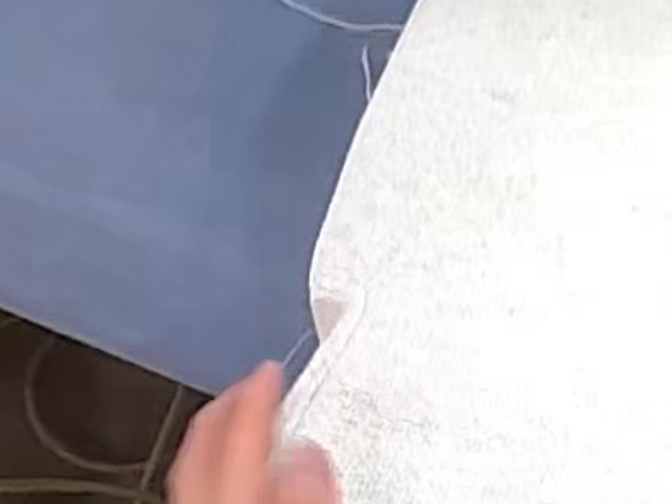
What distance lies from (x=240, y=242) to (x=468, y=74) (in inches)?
6.17

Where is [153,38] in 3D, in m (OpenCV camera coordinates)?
(-0.118, -0.138, 0.694)

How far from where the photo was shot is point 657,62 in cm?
54.0

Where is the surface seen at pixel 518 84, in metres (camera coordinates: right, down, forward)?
(0.089, -0.083, 0.537)

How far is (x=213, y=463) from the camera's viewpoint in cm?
43.0

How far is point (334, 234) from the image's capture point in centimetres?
51.8

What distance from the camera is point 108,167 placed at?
0.637m

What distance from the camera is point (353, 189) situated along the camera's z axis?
0.527 metres

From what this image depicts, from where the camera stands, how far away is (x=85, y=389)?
1.438 metres

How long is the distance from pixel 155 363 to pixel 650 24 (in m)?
0.308

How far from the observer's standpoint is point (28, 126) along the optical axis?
0.657 metres

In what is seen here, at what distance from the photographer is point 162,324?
0.579 metres

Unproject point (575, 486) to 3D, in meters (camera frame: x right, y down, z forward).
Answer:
(0.091, 0.088, 0.419)

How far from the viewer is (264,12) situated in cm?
70.2
